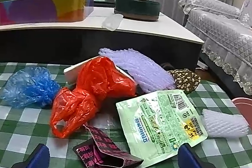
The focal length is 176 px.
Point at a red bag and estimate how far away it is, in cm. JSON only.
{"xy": [91, 94], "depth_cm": 25.4}
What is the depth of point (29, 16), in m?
0.363
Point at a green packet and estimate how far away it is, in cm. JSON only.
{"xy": [160, 122], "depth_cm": 23.2}
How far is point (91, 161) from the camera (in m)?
0.204
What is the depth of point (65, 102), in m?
0.229
